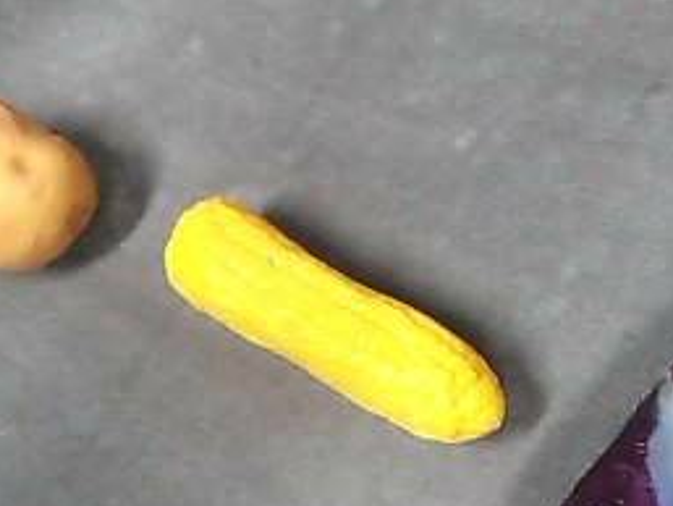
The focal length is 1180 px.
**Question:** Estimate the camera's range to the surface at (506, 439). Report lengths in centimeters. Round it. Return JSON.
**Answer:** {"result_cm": 37}

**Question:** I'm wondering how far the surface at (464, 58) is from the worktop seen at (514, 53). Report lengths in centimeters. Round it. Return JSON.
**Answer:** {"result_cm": 2}

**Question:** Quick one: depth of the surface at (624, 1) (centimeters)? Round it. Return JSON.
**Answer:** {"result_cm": 42}

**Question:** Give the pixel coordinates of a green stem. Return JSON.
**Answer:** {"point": null}

